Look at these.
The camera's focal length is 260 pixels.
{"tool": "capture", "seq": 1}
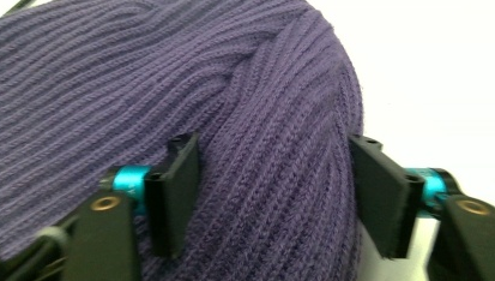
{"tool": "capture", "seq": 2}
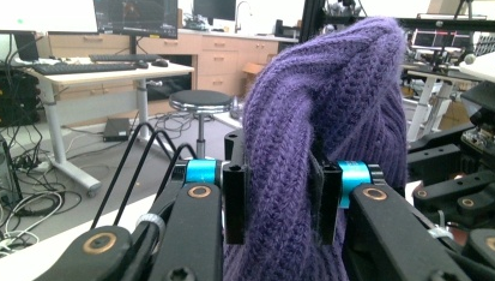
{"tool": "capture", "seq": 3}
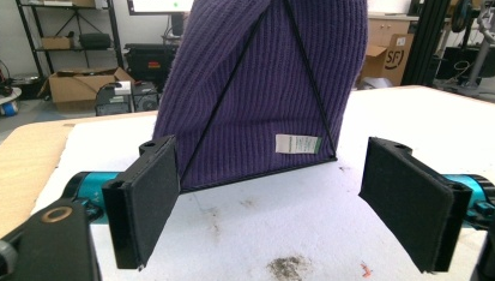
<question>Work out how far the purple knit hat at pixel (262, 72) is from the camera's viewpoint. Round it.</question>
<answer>24 centimeters</answer>
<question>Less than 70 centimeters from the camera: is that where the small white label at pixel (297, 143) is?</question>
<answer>Yep</answer>
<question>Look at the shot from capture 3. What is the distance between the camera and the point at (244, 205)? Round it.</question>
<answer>24 centimeters</answer>
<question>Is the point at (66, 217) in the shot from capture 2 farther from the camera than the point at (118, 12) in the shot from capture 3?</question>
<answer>Nope</answer>
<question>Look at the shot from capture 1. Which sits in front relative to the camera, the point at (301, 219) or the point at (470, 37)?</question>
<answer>The point at (301, 219)</answer>
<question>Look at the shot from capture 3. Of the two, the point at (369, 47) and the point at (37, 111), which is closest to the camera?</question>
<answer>The point at (37, 111)</answer>
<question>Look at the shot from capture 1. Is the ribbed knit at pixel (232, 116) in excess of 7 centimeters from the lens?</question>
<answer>Yep</answer>
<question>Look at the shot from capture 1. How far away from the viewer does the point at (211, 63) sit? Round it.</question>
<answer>10 centimeters</answer>
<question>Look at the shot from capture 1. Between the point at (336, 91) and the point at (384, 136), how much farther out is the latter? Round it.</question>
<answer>2 centimeters</answer>
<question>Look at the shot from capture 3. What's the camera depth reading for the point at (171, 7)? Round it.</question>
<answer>157 centimeters</answer>
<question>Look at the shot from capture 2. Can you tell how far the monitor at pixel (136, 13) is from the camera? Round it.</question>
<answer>161 centimeters</answer>
